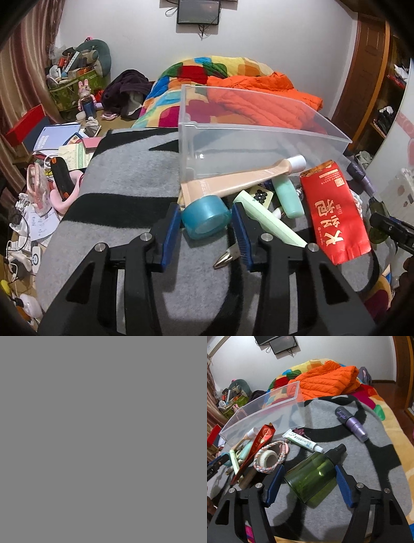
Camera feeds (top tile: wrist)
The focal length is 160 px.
(1) Identify whichever of the teal tape roll located at (205, 220) and the mint tube located at (287, 199) lies farther from the camera.
Solution: mint tube
(2) At what distance from the camera does the red packet located at (336, 214) appear? (Unit: mm)
Solution: 118
(3) how far between the red packet located at (336, 214) and the grey-and-black blanket located at (124, 181)
(Unit: mm)
Solution: 238
